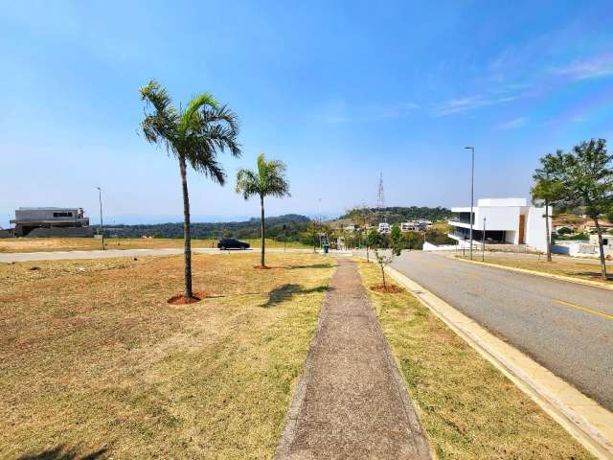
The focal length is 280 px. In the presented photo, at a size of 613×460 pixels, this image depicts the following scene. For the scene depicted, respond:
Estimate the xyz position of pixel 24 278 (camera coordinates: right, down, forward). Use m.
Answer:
(-13.38, 2.29, 13.16)

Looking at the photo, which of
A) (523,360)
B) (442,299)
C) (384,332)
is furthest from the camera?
(442,299)

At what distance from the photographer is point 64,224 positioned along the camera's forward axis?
68500 millimetres

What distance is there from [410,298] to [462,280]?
7303 millimetres

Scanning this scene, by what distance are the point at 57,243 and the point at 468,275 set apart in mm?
44230

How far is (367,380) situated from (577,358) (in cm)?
498

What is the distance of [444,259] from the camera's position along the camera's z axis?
31.3m

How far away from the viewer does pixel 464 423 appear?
3734 mm

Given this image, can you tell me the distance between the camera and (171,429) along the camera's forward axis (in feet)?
11.8

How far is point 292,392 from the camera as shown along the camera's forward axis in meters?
4.43

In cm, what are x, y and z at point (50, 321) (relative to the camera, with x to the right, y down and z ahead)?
(-703, 251, 761)

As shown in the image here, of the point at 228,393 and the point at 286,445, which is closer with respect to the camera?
the point at 286,445

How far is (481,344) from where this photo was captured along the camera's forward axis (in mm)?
6535

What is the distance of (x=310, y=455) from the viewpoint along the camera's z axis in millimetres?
3150

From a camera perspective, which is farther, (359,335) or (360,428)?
(359,335)

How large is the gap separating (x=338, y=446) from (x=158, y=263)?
2011 cm

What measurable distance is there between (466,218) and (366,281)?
62.6 meters

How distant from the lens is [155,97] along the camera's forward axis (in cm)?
944

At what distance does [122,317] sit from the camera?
8070 millimetres

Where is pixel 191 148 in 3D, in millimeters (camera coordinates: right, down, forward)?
(-4140, -2938, 9953)

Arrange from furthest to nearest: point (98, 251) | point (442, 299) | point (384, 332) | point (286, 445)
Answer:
point (98, 251), point (442, 299), point (384, 332), point (286, 445)

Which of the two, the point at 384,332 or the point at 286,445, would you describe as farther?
the point at 384,332

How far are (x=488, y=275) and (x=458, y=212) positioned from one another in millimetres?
57702
